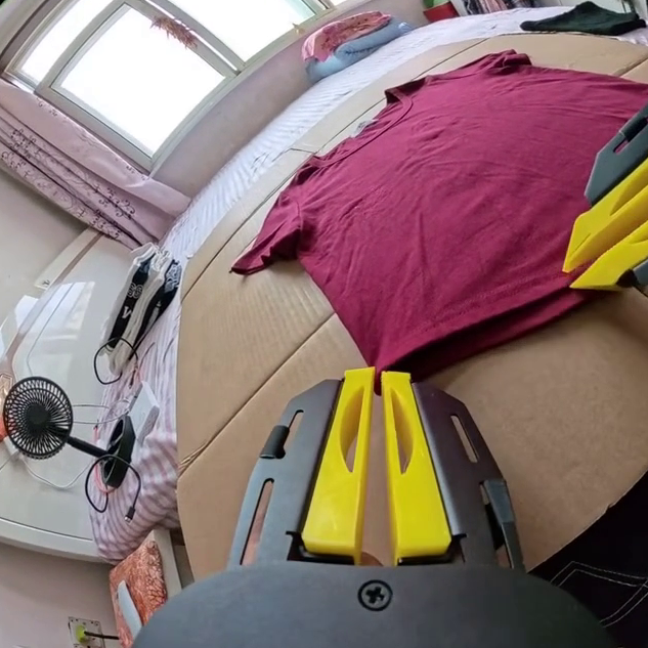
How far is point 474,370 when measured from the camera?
218 mm

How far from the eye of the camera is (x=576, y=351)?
0.550 ft

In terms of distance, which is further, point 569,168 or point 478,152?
point 478,152

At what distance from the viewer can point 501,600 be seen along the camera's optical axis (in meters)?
0.032

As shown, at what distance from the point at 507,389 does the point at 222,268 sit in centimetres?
73.4

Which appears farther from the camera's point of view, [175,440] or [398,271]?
[175,440]

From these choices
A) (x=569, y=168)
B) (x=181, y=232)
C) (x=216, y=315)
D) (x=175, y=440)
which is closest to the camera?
(x=569, y=168)

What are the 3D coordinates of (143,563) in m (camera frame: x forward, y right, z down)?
(0.465, -0.469, 0.540)

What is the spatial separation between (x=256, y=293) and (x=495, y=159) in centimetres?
44.1

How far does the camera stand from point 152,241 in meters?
2.523

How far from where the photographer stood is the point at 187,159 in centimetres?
240.7

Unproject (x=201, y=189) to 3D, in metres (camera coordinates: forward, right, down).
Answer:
(2.555, -1.196, -1.306)

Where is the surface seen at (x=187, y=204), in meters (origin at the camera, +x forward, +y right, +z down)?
(2.497, -1.289, -1.146)

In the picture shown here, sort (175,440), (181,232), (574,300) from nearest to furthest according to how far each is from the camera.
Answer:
1. (574,300)
2. (175,440)
3. (181,232)

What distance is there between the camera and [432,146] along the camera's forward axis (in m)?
0.408

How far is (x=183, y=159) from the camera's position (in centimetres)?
239.5

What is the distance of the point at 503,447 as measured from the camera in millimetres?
173

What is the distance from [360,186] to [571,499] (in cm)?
51.6

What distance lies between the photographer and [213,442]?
402 mm

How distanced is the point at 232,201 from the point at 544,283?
54.66 inches

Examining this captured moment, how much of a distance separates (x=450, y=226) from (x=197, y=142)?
2959mm

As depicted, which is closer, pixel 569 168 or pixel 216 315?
pixel 569 168

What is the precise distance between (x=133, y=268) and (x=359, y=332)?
1.106m
